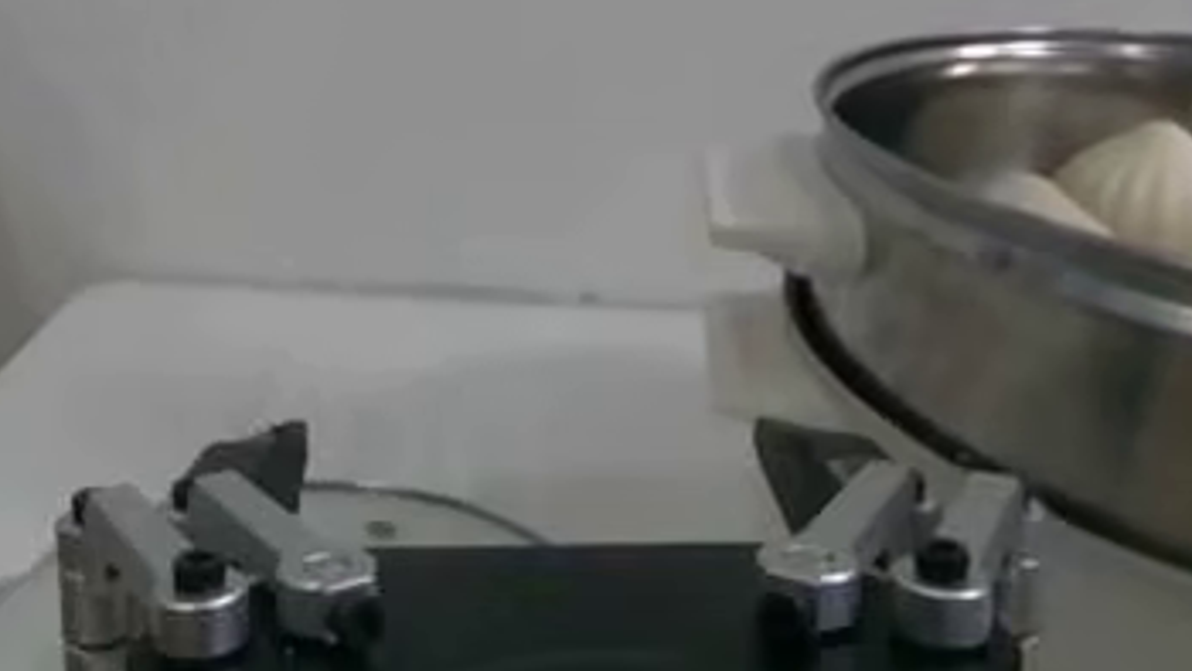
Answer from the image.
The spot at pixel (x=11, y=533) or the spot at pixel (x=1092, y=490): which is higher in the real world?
It's the spot at pixel (x=1092, y=490).
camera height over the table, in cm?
It's 32.6 centimeters up.
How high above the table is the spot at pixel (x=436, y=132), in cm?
It's 10.7 centimeters up.
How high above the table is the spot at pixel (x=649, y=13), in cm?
It's 18.5 centimeters up.
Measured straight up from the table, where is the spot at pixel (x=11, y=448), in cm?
It's 0.0 centimeters up.
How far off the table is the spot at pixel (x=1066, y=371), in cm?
It's 19.0 centimeters up.
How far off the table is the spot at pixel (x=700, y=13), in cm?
Its height is 18.6 centimeters.
